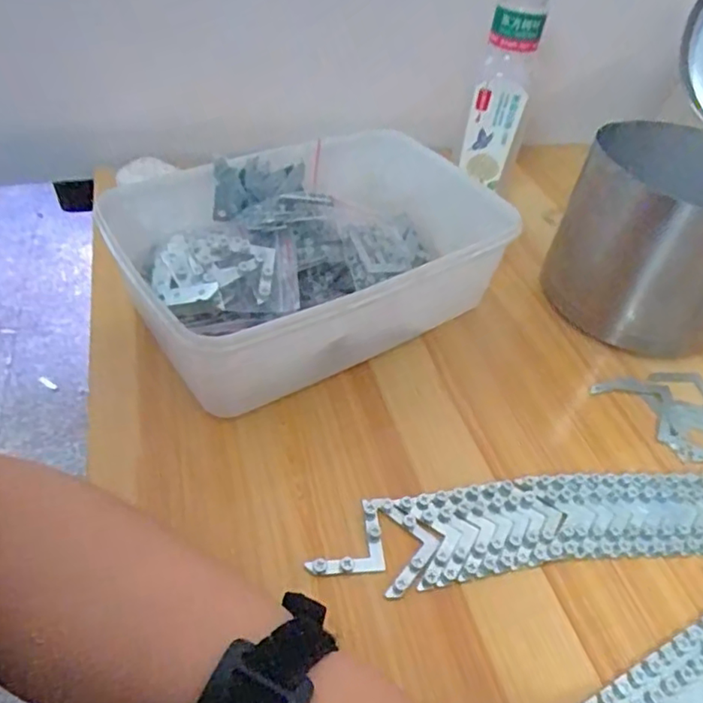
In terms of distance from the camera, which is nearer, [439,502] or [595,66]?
[439,502]

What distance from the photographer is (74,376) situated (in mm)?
1343

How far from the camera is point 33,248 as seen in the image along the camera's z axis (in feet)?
5.583

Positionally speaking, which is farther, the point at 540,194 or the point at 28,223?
the point at 28,223

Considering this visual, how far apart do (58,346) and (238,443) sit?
1.230 metres

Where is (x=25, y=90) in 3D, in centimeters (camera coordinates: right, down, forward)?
(-24.2, -19.4, 43.6)

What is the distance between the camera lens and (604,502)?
13.89 inches

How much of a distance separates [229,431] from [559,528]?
0.204 m

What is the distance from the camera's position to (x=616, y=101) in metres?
0.677

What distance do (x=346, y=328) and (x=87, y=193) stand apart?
1.350 ft

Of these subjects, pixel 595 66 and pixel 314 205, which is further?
pixel 595 66

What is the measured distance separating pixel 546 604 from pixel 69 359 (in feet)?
4.352

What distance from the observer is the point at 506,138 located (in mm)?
516

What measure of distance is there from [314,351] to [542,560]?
0.579 ft

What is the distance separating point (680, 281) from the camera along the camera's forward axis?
41.6 centimetres

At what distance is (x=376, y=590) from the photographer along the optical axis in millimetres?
303

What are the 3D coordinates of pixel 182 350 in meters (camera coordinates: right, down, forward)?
(-0.094, -0.001, 0.326)

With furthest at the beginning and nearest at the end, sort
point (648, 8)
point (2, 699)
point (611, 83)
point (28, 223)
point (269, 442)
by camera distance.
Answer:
point (28, 223), point (611, 83), point (648, 8), point (269, 442), point (2, 699)

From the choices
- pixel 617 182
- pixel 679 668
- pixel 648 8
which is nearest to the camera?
pixel 679 668

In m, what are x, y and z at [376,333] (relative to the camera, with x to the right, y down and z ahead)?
(0.017, -0.012, 0.392)

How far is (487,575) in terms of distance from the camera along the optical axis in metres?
0.313

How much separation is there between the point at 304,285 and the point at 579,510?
22.7 cm

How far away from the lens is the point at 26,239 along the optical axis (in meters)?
1.715
